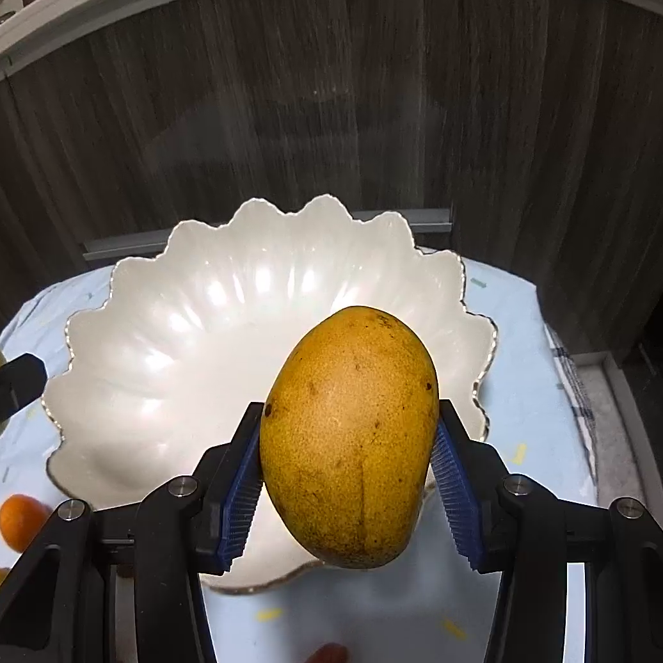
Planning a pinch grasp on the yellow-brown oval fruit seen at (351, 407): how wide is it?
1.8 inches.

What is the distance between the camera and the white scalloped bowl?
11.9 inches.

